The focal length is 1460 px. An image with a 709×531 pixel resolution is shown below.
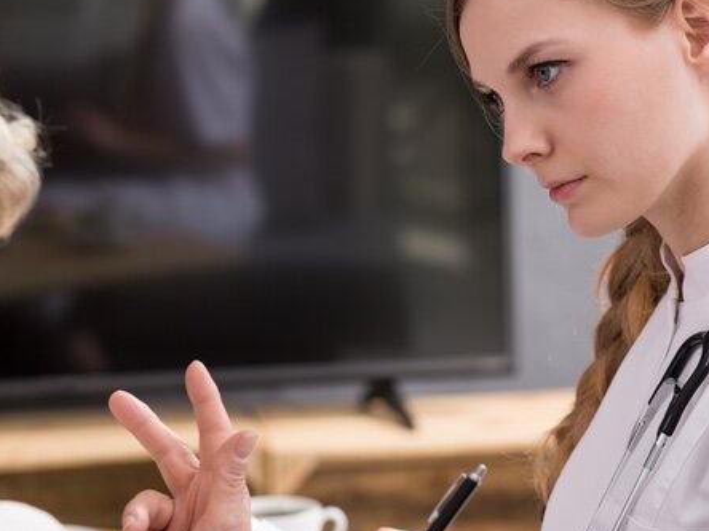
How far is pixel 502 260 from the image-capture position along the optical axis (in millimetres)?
3207

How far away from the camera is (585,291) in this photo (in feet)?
11.4

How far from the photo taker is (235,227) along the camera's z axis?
3.05 m

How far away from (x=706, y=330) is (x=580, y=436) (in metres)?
0.30

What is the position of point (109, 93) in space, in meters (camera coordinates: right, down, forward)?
(-0.50, -0.35, 2.95)

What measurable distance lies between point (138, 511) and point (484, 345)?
2142 mm

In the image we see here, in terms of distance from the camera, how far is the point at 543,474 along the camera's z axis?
1660mm

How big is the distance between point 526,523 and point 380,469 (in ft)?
1.35

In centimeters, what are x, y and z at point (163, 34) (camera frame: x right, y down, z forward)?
(-39, -47, 297)

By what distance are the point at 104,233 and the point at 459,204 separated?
0.77m

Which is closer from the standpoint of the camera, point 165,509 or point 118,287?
point 165,509

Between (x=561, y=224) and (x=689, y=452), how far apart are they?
2244 millimetres

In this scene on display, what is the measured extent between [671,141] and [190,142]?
1809 millimetres

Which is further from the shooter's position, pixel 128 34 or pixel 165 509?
pixel 128 34

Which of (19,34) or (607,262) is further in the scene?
(19,34)

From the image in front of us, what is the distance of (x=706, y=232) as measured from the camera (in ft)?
4.50

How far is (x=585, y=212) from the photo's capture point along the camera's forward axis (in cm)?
136

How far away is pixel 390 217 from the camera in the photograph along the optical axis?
123 inches

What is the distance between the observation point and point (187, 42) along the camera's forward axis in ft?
9.81

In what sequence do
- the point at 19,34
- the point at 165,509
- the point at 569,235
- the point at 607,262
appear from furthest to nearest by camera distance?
the point at 569,235
the point at 19,34
the point at 607,262
the point at 165,509

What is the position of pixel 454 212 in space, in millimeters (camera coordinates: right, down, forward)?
(215, -114, 3184)

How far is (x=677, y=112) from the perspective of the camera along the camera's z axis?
1.32 metres

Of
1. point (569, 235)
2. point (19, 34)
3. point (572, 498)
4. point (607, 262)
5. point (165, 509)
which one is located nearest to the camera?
point (165, 509)
